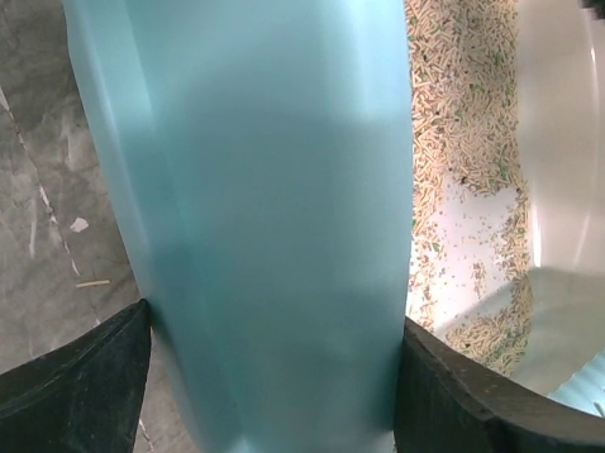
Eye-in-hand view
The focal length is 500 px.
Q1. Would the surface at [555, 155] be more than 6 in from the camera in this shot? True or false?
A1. true

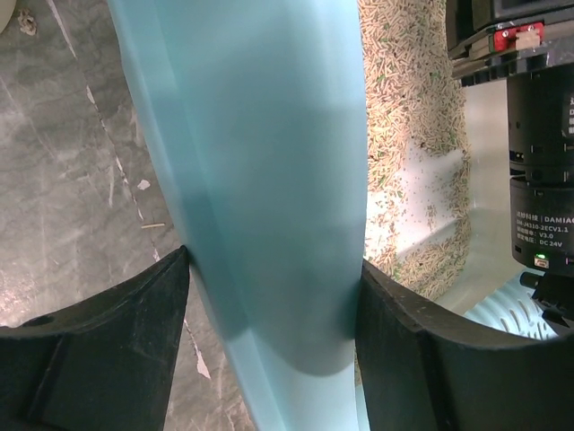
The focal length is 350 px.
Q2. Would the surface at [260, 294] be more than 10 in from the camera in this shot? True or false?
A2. false

